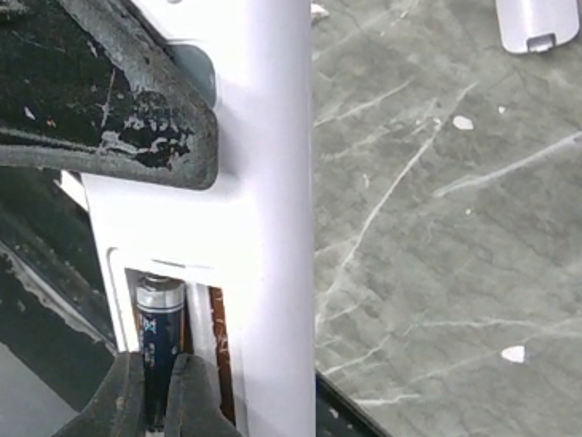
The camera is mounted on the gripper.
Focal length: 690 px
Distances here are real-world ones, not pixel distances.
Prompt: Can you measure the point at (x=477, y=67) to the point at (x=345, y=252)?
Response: Around 9.7 cm

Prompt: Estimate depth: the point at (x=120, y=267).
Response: Around 13.1 cm

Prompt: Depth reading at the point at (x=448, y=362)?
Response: Around 33.4 cm

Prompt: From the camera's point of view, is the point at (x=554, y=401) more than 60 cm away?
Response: No

